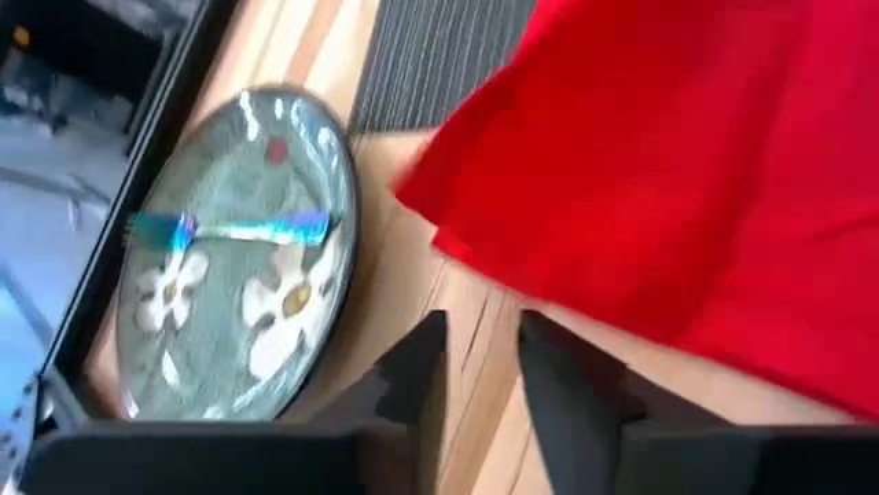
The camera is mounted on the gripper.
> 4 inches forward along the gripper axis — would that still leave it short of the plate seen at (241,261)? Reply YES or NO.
YES
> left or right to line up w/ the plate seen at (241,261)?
left
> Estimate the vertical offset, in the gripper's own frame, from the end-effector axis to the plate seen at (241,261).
1.6 inches down
